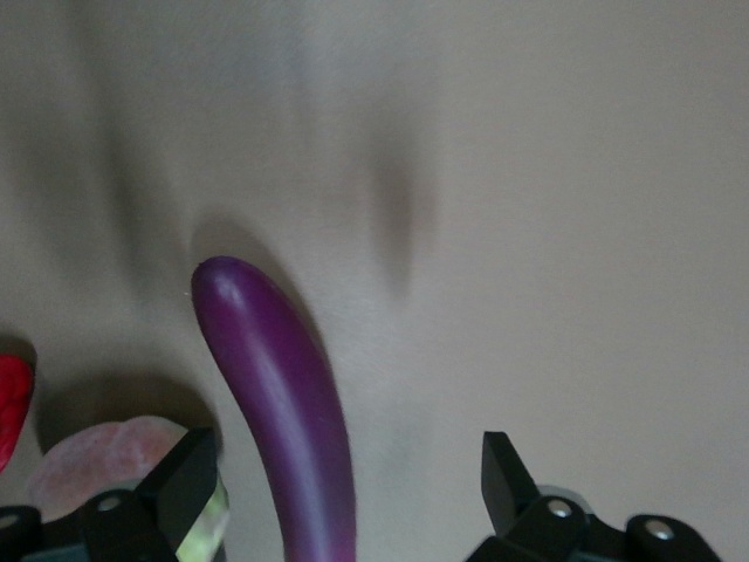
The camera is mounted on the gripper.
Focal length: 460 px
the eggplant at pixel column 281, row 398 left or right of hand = left
